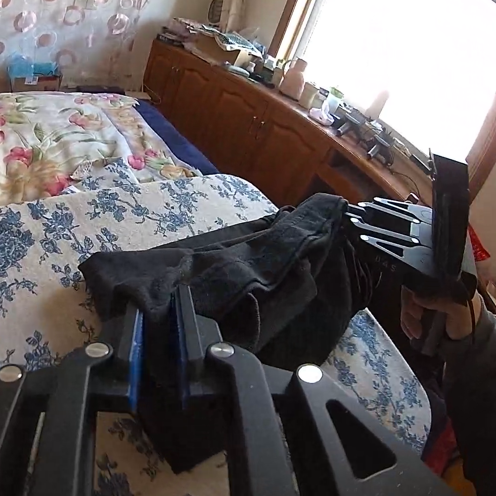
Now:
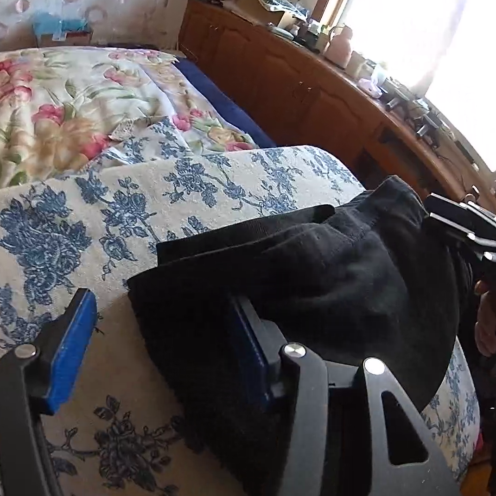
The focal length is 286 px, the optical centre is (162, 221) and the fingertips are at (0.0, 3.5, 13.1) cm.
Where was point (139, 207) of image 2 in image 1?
[68, 222]
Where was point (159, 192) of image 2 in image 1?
[83, 212]
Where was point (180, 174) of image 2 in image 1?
[99, 200]
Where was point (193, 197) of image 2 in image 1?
[107, 215]
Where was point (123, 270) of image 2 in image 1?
[53, 259]
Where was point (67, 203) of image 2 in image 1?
[21, 218]
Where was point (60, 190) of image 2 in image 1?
[17, 211]
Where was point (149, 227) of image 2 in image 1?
[73, 234]
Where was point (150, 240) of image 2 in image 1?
[72, 242]
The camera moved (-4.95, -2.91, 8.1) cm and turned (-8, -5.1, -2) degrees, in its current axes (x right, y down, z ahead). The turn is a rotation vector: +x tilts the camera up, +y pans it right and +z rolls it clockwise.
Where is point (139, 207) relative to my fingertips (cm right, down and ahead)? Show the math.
Same point in image 1: (68, 222)
Lens distortion: too large to triangulate
Estimated depth ~ 17.7 cm
Right of the camera = (x - centre x) * depth / focal length = (139 - 162) * 17.7 / 286 = -1.4 cm
Down from the camera = (y - centre y) * depth / focal length = (207 - 221) * 17.7 / 286 = -0.9 cm
Offset = (right, down, depth) - fingertips = (-1.4, -0.9, 17.7) - (0.0, 3.5, 13.1) = (-1.4, -4.4, 4.6) cm
Between the fingers? no
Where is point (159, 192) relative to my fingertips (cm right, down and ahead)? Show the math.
Same point in image 1: (83, 212)
Lens distortion: too large to triangulate
Estimated depth ~ 18.8 cm
Right of the camera = (x - centre x) * depth / focal length = (159 - 162) * 18.8 / 286 = -0.2 cm
Down from the camera = (y - centre y) * depth / focal length = (192 - 221) * 18.8 / 286 = -1.9 cm
Offset = (right, down, depth) - fingertips = (-0.2, -1.9, 18.8) - (0.0, 3.5, 13.1) = (-0.2, -5.4, 5.7) cm
Between the fingers? no
